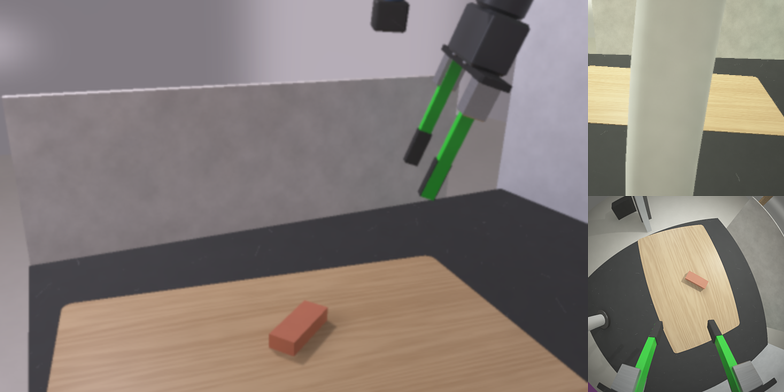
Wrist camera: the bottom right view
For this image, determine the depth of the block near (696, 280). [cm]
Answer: 34 cm
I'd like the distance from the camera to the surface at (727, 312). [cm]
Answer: 37 cm
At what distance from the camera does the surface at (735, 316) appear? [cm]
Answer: 38 cm
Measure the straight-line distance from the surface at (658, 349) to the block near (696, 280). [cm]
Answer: 33 cm
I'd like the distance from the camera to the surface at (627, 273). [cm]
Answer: 33 cm
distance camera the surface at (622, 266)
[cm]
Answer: 33 cm
